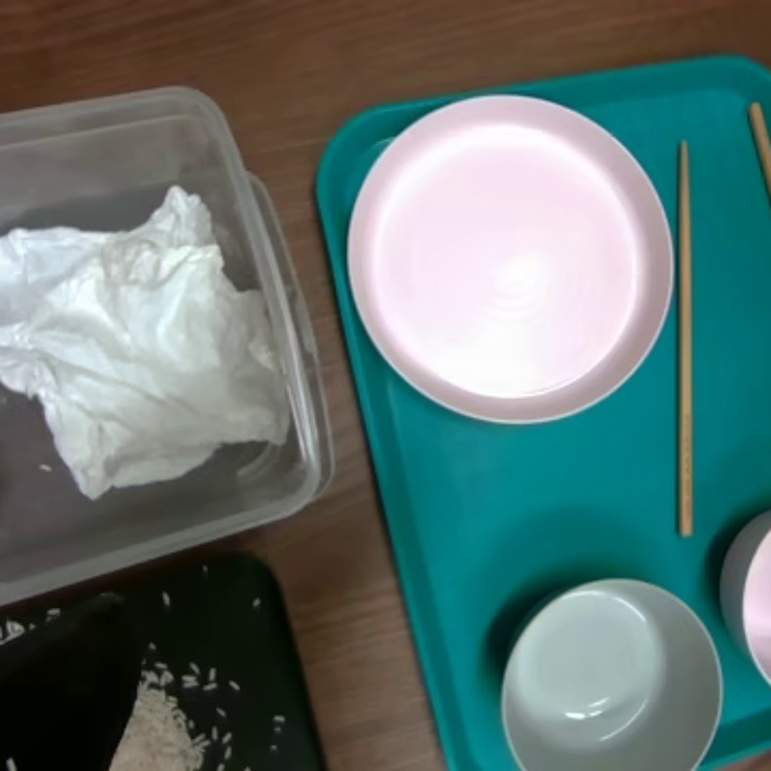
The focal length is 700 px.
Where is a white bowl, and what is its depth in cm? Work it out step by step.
Location: (613, 667)
Endpoints: (506, 675), (720, 675)
Apparent span = 720 - 506 = 214 px
True span ~ 11.5 cm
Distance from the camera = focal length * true span / apparent span = 700 * 11.5 / 214 = 37.6 cm
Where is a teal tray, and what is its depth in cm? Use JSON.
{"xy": [527, 506], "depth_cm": 40.5}
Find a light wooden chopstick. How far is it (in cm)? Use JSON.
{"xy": [757, 110], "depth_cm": 44.2}
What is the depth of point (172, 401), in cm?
34.3
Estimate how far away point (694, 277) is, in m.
0.43
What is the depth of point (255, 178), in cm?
38.3
